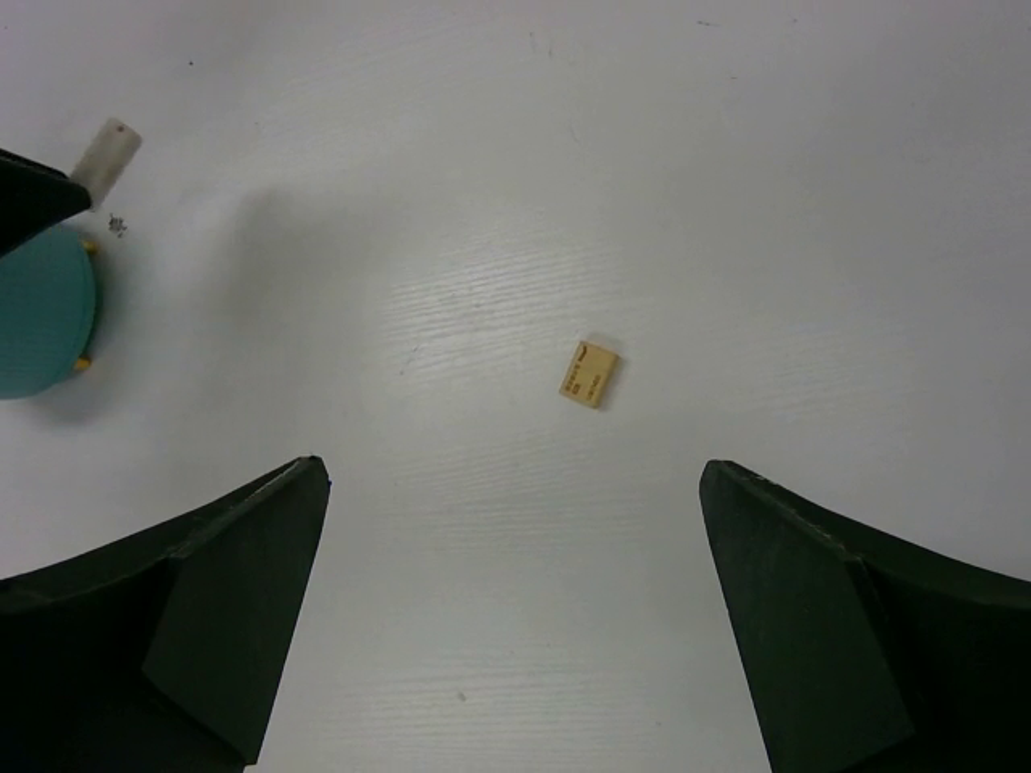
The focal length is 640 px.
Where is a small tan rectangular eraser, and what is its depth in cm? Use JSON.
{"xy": [585, 382], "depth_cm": 34.7}
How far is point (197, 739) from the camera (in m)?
0.09
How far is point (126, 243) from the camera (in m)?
0.47
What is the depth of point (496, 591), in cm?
36.5
